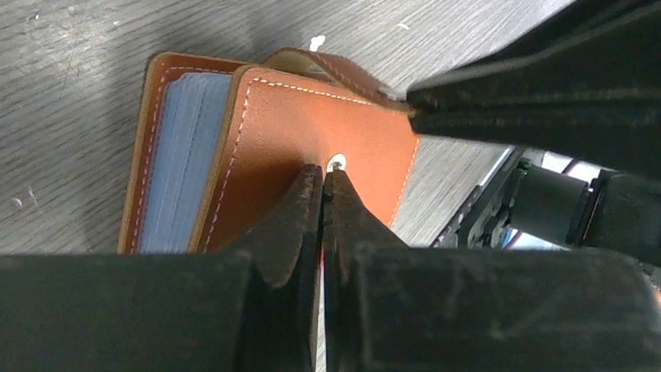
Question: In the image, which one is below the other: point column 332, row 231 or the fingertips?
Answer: point column 332, row 231

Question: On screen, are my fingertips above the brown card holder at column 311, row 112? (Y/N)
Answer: N

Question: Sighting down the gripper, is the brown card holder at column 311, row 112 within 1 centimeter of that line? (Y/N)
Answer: N

